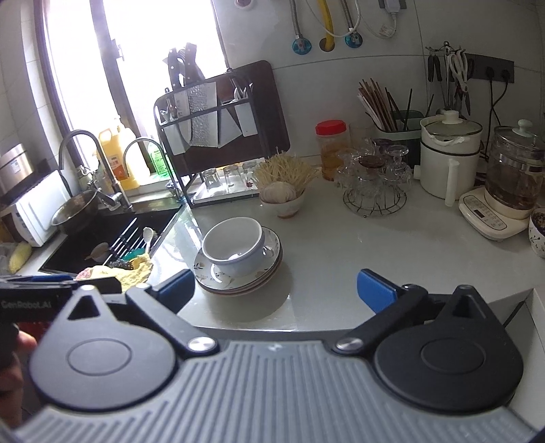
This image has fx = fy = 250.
The real-world distance between the surface at column 346, row 94 and the surface at column 132, row 62 is approximately 34.2 inches.
Out of the surface at column 132, row 62 and the surface at column 339, row 122, the one further from the camera is the surface at column 132, row 62.
The surface at column 388, row 109 lies at roughly 25.0 inches from the camera.
From where the picture was taken, the surface at column 186, row 139 is about 26.6 inches away.
